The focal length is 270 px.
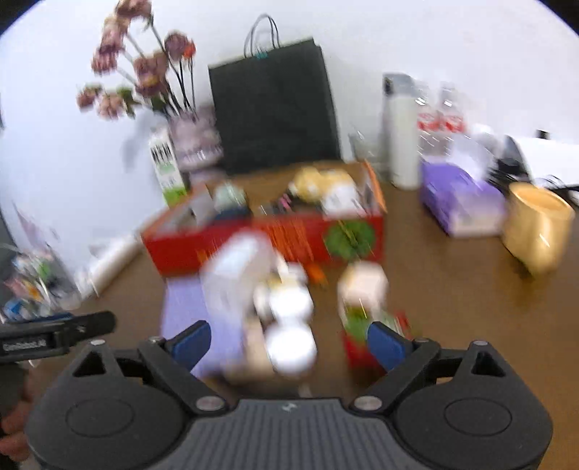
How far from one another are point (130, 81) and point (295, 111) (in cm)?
56.5

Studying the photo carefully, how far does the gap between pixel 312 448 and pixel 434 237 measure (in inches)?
13.78

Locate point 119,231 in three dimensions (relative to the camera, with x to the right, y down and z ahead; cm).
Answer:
(-71.1, -12.3, 96.2)

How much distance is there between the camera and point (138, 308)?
0.32m

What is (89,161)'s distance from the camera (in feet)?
2.63

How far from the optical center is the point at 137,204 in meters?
0.86

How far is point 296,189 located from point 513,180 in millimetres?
509

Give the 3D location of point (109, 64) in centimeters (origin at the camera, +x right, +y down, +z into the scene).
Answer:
(-42.3, -46.2, 39.5)

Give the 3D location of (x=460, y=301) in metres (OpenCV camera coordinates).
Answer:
(0.169, 0.041, 0.227)

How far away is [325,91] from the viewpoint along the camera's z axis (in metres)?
0.43

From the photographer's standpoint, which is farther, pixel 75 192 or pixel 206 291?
pixel 75 192

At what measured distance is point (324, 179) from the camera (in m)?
0.43

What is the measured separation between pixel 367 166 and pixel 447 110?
10.75 inches

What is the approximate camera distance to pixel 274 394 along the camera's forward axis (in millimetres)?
192

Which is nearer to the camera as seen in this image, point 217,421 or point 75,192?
point 217,421

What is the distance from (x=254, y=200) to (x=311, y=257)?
246 millimetres

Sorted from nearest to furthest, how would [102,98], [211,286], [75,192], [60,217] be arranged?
[211,286], [102,98], [75,192], [60,217]

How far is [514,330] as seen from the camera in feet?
0.58

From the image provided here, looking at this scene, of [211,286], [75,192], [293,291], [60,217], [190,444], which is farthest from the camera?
[60,217]

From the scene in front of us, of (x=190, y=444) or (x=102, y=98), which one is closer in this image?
(x=190, y=444)

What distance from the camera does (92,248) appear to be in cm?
109.5

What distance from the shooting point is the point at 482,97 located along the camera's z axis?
1.357ft

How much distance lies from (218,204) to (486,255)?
44.6cm
